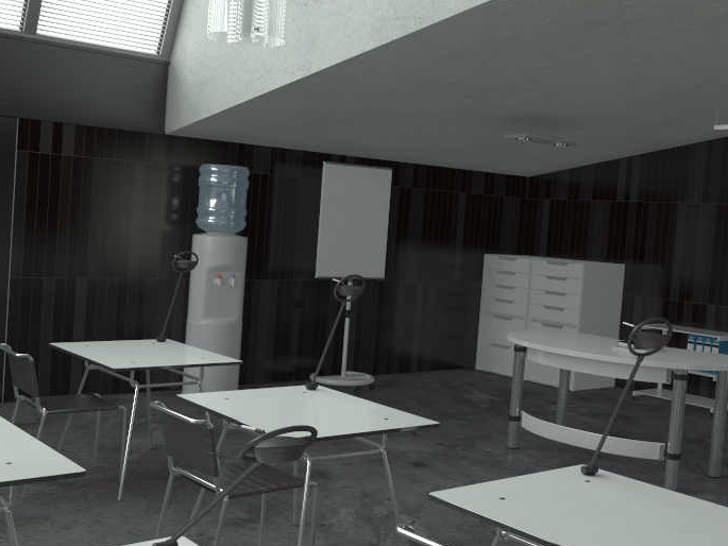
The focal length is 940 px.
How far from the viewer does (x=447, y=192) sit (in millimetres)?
9040

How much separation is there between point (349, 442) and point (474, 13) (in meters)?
2.84

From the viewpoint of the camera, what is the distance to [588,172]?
9071 millimetres

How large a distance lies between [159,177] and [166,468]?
2.73 metres

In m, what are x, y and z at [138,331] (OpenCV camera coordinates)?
(-1.70, 0.45, 7.30)

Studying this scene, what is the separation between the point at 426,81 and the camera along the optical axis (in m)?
5.93

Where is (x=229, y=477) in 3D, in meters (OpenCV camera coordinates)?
(-0.52, 0.79, 3.69)

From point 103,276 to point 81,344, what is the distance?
1.88 meters

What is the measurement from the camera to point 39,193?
6759 mm

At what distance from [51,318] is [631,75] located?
4347 millimetres

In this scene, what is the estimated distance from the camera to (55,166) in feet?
22.3

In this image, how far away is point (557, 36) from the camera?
16.7 feet

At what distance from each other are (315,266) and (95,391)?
210 centimetres

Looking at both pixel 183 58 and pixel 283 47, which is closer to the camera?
pixel 283 47

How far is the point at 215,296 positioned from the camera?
7185 millimetres

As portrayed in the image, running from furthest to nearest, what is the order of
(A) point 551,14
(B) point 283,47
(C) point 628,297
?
1. (C) point 628,297
2. (B) point 283,47
3. (A) point 551,14

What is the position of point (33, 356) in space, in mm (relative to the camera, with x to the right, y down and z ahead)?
(-2327, 588, 6850)

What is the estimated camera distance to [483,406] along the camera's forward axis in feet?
24.6

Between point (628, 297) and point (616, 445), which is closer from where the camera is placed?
point (616, 445)

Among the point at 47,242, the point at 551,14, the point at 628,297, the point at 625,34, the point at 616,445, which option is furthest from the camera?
the point at 628,297

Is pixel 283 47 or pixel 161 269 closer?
pixel 283 47

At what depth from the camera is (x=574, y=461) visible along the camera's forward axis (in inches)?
230

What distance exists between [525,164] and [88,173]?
4.07 metres
